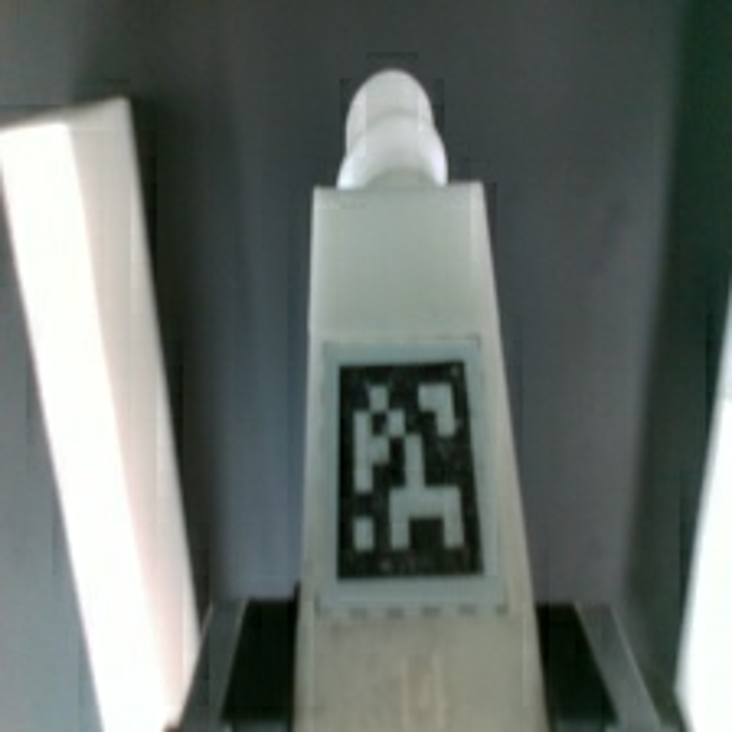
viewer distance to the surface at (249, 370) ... 179 mm.
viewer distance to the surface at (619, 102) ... 150 mm.
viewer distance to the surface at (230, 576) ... 199 mm.
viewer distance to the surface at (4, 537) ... 203 mm.
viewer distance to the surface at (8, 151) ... 137 mm.
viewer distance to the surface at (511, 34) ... 148 mm.
